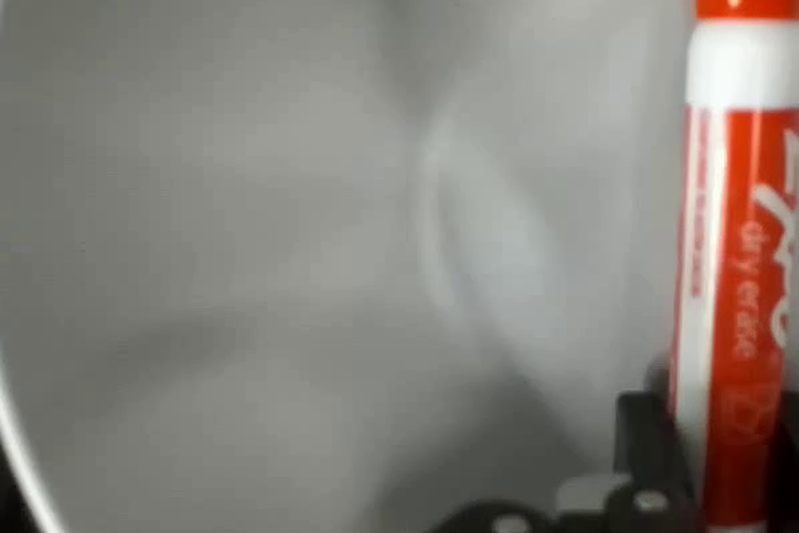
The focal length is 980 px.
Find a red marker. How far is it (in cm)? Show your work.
Location: (746, 201)
Edge pixels: (681, 227), (794, 232)
Span in the image = sqrt((794 - 681)**2 + (232 - 227)**2) = 113 px
Physical span ~ 1.6 cm
Depth = focal length * physical span / span in the image = 980 * 1.6 / 113 = 13.9 cm
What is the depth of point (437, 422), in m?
0.168
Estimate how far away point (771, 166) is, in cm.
13.9
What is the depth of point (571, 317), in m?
0.173
